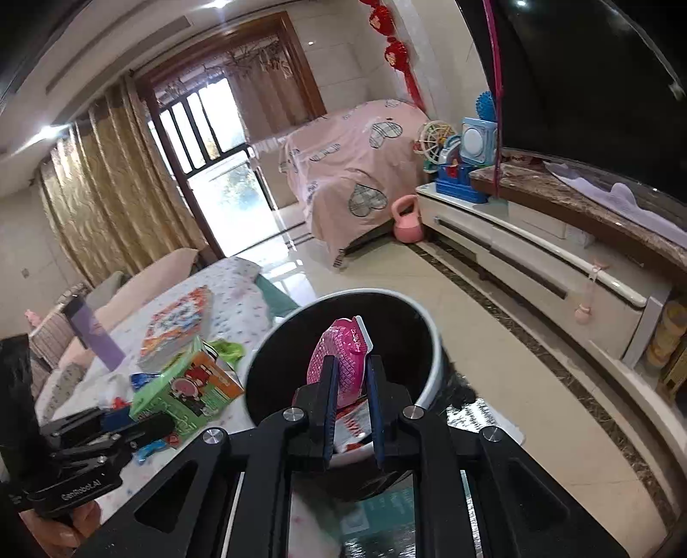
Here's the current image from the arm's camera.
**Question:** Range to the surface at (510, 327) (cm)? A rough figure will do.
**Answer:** Approx. 78 cm.

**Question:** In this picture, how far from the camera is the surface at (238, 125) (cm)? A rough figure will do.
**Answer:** Approx. 284 cm.

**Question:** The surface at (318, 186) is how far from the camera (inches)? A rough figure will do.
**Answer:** Approx. 53 in.

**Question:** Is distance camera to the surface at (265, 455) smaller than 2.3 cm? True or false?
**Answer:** False.

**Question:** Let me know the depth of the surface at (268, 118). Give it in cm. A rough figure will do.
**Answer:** Approx. 276 cm.

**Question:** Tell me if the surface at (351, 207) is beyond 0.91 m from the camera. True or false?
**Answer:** True.

